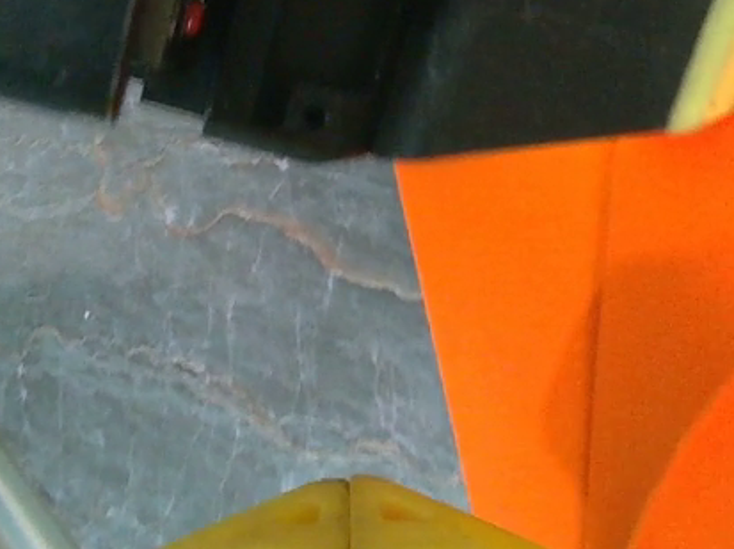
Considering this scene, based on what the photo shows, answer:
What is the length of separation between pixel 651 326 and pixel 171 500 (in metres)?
0.125

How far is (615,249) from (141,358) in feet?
0.416

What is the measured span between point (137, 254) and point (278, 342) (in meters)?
0.056

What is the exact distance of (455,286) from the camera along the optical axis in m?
0.138

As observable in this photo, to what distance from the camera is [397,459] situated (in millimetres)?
144

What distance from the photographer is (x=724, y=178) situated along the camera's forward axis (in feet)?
0.366

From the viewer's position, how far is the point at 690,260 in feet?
0.373

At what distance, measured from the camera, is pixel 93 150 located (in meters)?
0.205

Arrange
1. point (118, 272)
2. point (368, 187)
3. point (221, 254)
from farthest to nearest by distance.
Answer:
1. point (118, 272)
2. point (221, 254)
3. point (368, 187)

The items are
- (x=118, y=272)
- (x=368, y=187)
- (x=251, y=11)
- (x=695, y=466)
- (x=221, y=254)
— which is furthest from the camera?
(x=118, y=272)

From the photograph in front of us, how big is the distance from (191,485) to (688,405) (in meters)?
0.118

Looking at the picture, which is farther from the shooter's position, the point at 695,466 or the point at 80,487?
the point at 80,487

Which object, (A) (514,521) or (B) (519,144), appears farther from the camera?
(A) (514,521)

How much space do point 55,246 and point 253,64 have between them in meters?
0.160

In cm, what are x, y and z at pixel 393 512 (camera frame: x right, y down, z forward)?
(0.3, 2.8, 8.2)

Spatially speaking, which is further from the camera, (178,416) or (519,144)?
(178,416)

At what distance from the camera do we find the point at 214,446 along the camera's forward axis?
6.74 inches

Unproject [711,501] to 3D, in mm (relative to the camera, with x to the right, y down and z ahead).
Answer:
(53, 35, 109)

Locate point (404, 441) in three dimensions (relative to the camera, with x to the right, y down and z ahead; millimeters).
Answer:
(8, 34, 143)

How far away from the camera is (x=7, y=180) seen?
0.752ft

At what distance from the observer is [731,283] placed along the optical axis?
0.110 meters

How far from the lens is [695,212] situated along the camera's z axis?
0.114 m
